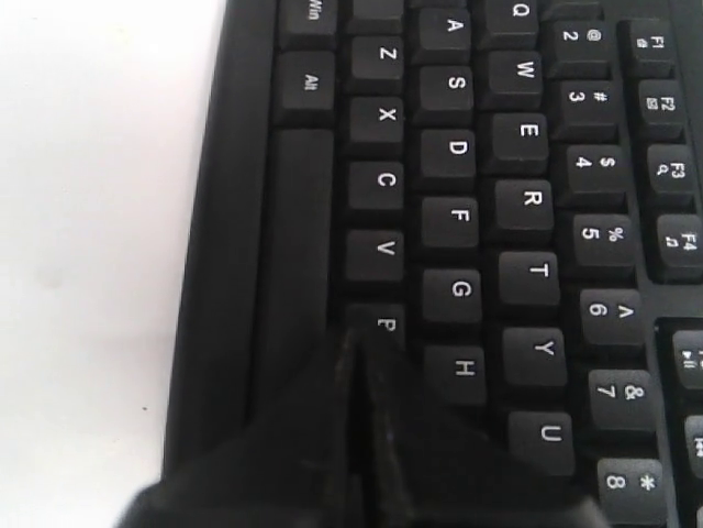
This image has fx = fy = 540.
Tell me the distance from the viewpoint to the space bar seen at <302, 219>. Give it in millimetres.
141 mm.
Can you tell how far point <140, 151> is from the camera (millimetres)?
166 mm.
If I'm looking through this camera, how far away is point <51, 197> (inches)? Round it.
6 in.
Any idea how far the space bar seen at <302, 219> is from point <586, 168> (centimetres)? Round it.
8 cm.
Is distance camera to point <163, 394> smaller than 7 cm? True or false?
False.
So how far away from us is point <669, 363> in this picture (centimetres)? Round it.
13 cm.
